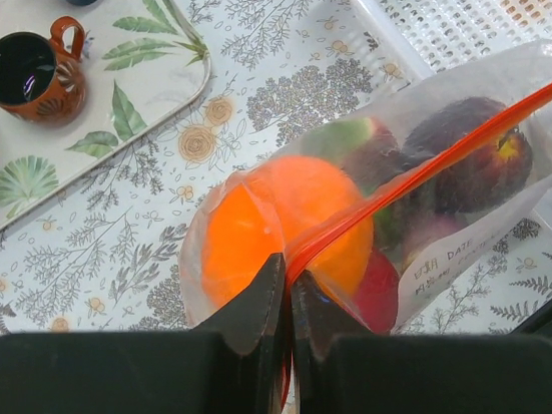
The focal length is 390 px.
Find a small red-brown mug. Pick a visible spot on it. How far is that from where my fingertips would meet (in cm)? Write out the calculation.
Where the fingertips would meet: pixel (287, 264), depth ≈ 14.9 cm
Small red-brown mug: pixel (32, 77), depth ≈ 38.8 cm
Ahead = object depth - fingertip depth = 38.8 - 14.9 = 23.9 cm
Right of the fingertips ≈ -25.6 cm
Down from the fingertips ≈ -15.7 cm
Distance = √(ahead² + right² + down²) = √(23.9² + (-25.6)² + (-15.7)²) = 38.4 cm
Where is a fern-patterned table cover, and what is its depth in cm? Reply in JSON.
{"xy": [88, 263], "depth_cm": 39.9}
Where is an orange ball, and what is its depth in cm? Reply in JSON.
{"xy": [291, 193], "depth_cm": 16.2}
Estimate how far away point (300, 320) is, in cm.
8.5
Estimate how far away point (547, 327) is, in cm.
36.0
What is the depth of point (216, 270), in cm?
15.8
